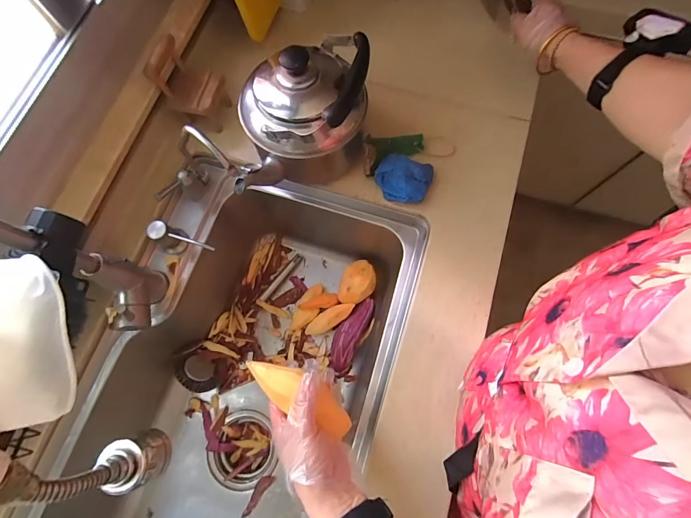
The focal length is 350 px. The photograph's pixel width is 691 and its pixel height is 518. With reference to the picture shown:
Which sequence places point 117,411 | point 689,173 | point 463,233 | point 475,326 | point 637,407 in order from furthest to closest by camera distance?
point 117,411 → point 463,233 → point 475,326 → point 689,173 → point 637,407

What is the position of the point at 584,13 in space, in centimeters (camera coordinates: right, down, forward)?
(47.4, -48.7, 70.2)

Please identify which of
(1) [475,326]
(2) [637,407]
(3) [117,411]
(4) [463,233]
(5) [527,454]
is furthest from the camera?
(3) [117,411]

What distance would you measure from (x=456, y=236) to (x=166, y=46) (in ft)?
1.672

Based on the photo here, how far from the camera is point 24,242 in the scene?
1.098 feet

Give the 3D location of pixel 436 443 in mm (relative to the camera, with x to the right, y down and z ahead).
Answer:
(121, 245, 470)

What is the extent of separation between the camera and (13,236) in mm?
326

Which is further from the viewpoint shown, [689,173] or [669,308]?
[689,173]

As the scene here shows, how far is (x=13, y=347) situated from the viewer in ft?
0.800

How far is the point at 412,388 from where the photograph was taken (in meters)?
0.494

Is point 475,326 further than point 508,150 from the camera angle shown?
No

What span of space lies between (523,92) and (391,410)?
0.549 meters

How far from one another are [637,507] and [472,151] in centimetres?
52.2

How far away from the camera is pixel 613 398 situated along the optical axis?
0.658 feet

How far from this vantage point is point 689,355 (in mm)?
179

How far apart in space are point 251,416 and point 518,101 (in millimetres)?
764

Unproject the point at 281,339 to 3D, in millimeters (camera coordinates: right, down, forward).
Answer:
(-134, 168, 737)

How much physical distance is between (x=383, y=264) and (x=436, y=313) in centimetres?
23.6

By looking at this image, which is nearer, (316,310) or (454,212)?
(454,212)

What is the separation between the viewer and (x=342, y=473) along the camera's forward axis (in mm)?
347

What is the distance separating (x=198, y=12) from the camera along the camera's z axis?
578 millimetres

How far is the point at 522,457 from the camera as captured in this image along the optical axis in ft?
0.731

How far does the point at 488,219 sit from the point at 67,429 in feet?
2.243
